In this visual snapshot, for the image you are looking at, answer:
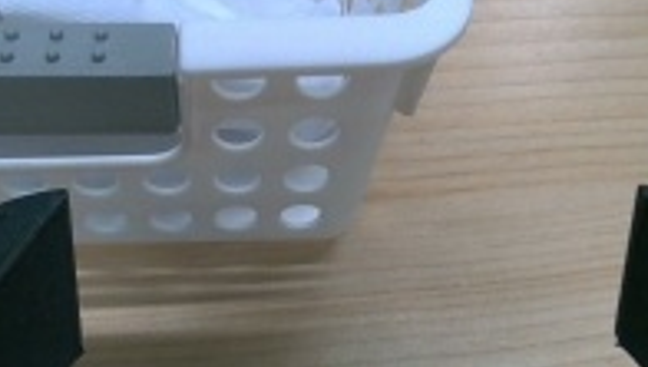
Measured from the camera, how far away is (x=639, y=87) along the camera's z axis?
222 millimetres

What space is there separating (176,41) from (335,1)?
0.09 metres

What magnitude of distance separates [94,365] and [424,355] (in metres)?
0.07

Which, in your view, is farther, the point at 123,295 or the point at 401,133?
the point at 401,133

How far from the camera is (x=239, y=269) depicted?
168 mm

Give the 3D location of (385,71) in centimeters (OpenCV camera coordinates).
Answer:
(0.9, -1.7, 10.7)

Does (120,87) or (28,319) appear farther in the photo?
(120,87)

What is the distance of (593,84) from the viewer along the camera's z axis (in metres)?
0.22

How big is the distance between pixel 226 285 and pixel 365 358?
36mm

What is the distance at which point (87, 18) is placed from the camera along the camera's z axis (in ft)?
0.39

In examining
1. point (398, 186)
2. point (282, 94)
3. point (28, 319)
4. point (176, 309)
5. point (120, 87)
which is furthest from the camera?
point (398, 186)

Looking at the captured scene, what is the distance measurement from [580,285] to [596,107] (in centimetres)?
6.3

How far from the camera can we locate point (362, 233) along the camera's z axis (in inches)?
7.02

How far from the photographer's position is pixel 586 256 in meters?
0.18

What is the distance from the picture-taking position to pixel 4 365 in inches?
2.88

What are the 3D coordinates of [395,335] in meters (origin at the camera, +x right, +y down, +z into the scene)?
(0.016, 0.034, 0.163)

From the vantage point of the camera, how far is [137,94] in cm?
10.1

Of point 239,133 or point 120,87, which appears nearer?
point 120,87

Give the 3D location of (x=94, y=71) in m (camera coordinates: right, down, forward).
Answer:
(-0.032, -0.016, 0.097)

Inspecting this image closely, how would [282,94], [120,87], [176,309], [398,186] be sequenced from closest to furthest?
[120,87]
[282,94]
[176,309]
[398,186]

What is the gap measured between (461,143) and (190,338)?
91 millimetres

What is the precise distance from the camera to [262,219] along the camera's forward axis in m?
0.16

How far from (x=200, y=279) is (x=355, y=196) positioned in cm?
4.2
